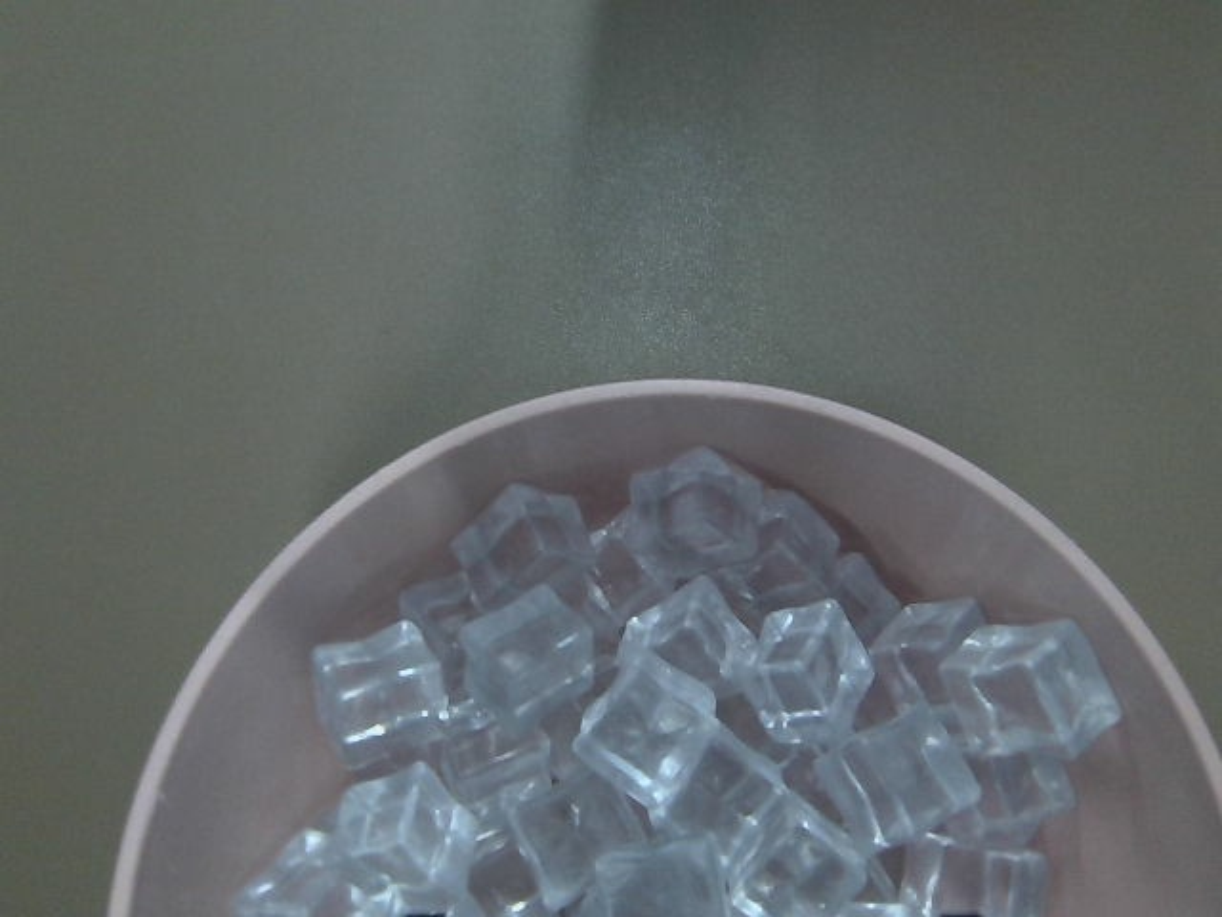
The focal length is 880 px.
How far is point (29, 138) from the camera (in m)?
0.292
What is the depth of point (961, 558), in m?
0.188
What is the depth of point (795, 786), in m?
0.195
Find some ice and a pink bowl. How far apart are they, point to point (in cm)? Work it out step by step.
Ice: at (379, 692), depth ≈ 19.6 cm
Pink bowl: at (239, 772), depth ≈ 17.7 cm
Difference in the image plane ≈ 2.6 cm
Depth difference = 19.6 - 17.7 = 1.9 cm
Distance = sqrt(difference in the image plane^2 + depth difference^2) = sqrt(2.6^2 + 1.9^2) = 3.2 cm
